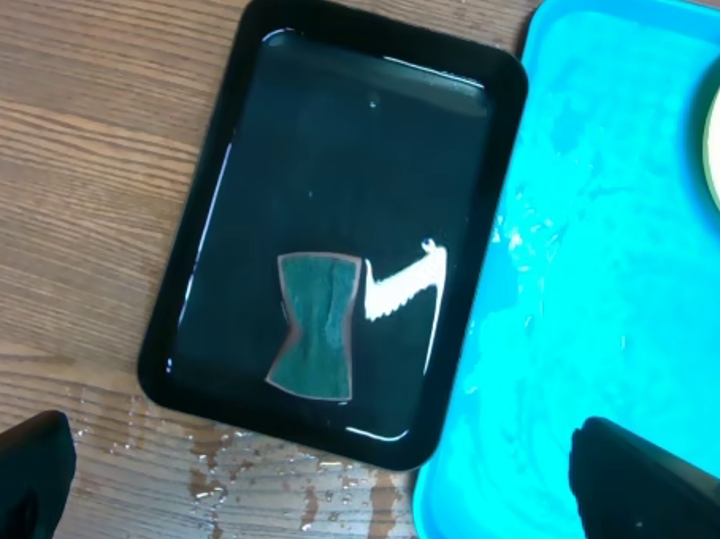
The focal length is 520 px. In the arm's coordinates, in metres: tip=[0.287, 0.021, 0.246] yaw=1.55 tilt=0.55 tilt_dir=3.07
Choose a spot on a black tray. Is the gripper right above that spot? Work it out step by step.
Black tray: at (183, 273)
Going straight down, the gripper lands at: (311, 347)
Error right in the image ≈ -0.083 m
Error up in the image ≈ 0.045 m
Image right, in the arm's axes = (cos(yaw), sin(yaw)) = (cos(1.55), sin(1.55)) = (0.021, 1.000)
Image up, in the arm's axes = (-sin(yaw), cos(yaw)) = (-1.000, 0.021)
Move = error right × image right + error up × image up = -0.083 × (0.021, 1.000) + 0.045 × (-1.000, 0.021) = (-0.047, -0.082) m
Target = tip + move = (0.287, 0.021) + (-0.047, -0.082) = (0.240, -0.061) m
Distance to move = √((-0.047)² + (-0.082)²) = 0.095 m
Lined up (within 0.02 m)? 0.095 ≥ 0.02, so no
